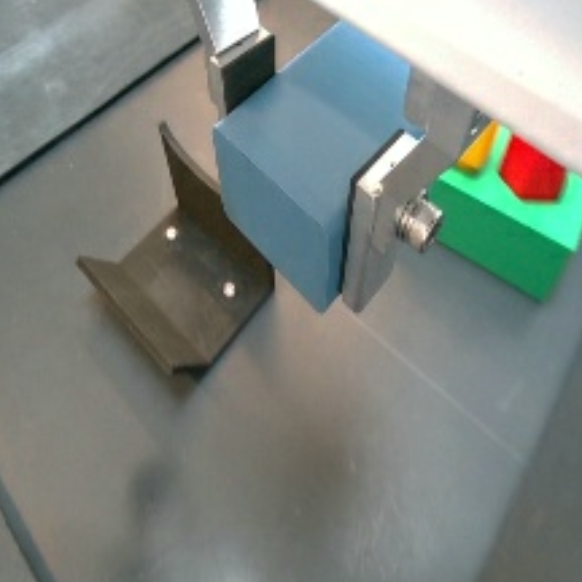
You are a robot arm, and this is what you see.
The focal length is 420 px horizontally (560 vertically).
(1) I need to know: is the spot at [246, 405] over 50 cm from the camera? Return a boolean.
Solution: False
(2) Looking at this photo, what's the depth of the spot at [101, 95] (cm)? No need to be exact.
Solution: It's roughly 48 cm from the lens.
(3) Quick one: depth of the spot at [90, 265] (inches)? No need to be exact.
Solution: It's 13 in away.
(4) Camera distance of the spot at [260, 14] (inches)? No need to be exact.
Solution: The depth is 23 in.
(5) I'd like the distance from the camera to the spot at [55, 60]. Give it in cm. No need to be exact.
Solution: Roughly 46 cm.
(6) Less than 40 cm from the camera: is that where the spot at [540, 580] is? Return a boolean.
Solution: True
